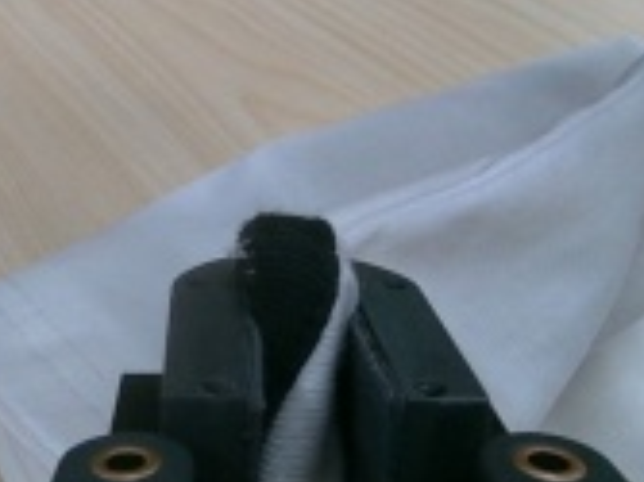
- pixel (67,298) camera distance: 0.23 m.
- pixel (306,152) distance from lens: 0.27 m.
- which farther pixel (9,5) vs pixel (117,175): Pixel (9,5).
